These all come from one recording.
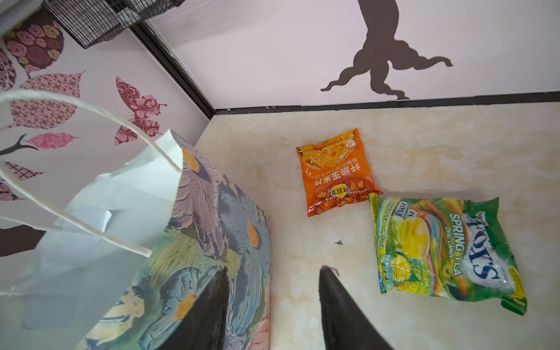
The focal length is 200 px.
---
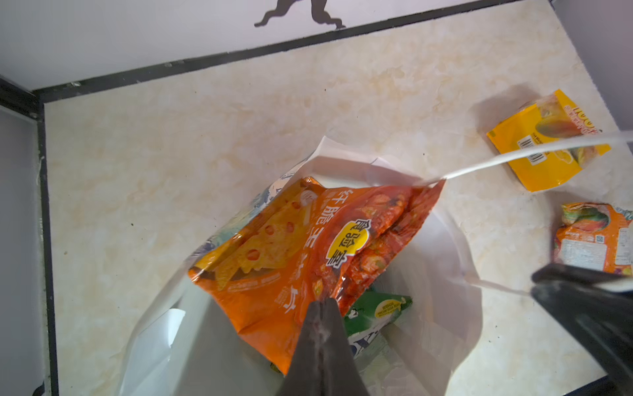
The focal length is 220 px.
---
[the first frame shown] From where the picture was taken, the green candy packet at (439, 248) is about 24.3 centimeters away.
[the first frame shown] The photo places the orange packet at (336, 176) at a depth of 37.6 centimeters.
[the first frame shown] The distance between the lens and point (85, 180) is 51.2 centimeters.
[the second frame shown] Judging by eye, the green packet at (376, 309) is 19.2 centimeters from the camera.
